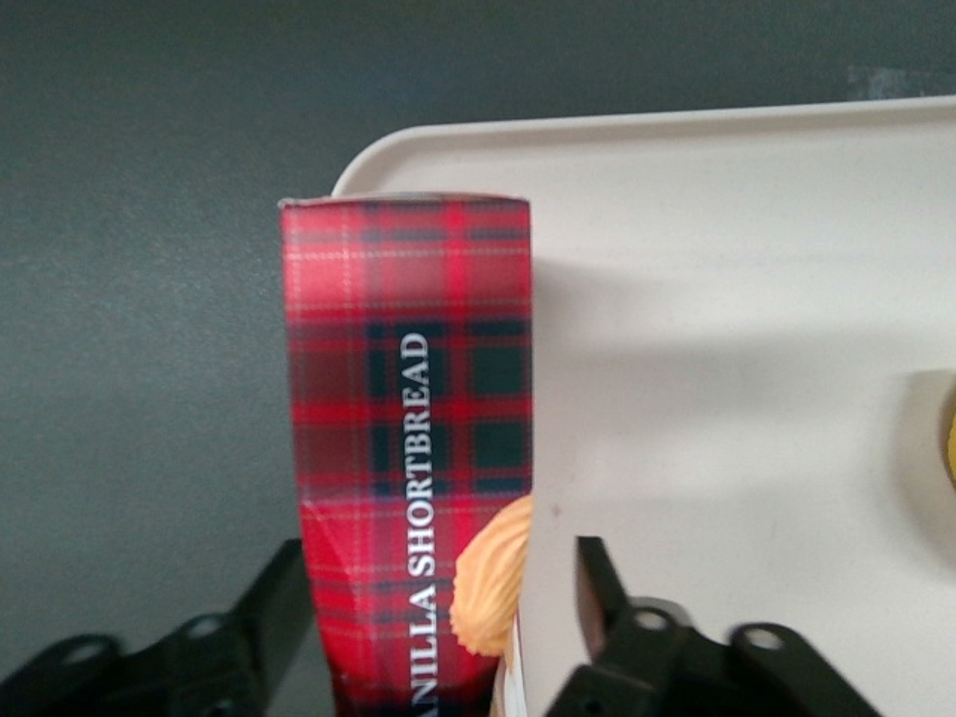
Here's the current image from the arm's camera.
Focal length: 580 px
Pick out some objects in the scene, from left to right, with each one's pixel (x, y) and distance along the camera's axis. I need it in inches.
- yellow object: [489, 572]; 3.8 in
- white plastic tray: [746, 320]; 8.0 in

